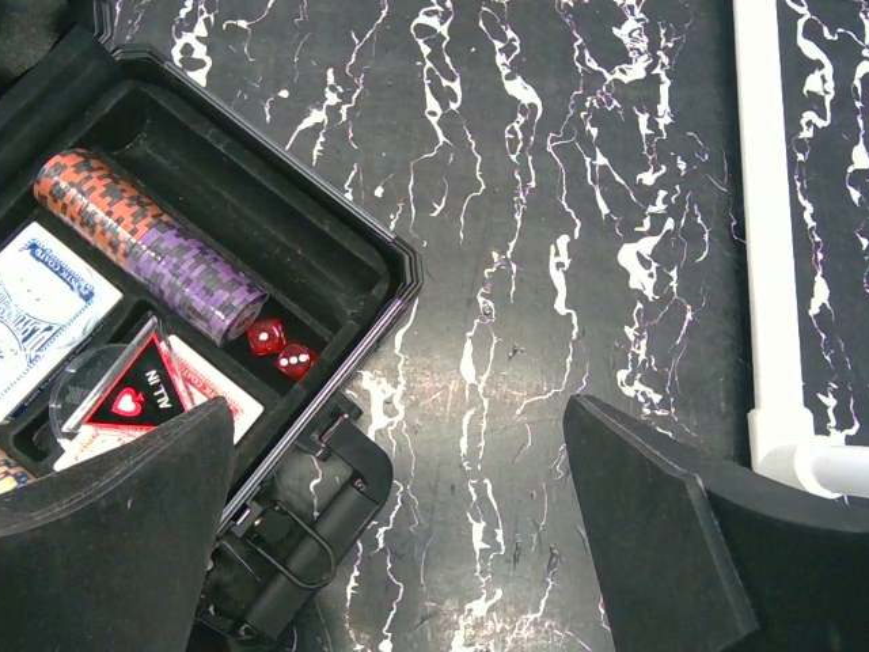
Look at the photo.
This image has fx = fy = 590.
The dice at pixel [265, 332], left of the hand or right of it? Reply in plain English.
Left, I think.
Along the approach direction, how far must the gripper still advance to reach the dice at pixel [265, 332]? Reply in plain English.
I'd say 5.1 inches.
